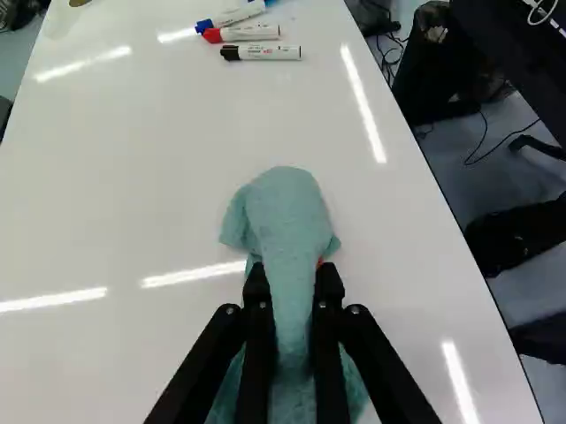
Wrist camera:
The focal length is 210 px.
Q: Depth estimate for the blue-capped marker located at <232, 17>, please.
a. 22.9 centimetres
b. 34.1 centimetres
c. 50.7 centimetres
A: b
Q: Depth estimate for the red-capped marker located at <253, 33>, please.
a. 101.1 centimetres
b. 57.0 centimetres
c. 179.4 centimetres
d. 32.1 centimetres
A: d
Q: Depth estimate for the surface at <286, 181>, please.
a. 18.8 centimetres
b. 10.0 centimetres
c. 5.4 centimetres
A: a
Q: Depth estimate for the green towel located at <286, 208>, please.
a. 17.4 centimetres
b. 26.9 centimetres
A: a
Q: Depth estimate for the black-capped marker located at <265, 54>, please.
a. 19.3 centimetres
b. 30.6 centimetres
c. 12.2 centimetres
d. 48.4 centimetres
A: b
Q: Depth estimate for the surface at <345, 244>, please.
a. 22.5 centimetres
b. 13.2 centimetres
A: a
